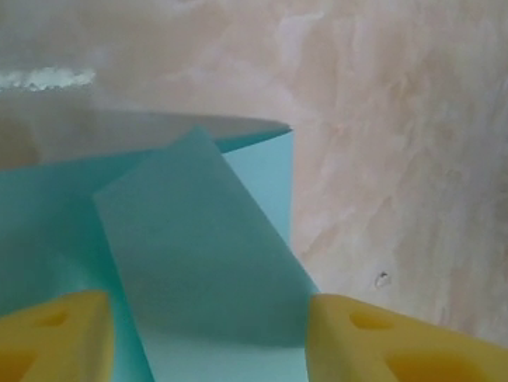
To reach the blue paper near (x=219, y=291), how far do I go left or right, up or down, forward or back?
0.2 cm to the right, 0.2 cm up, 0.4 cm forward.
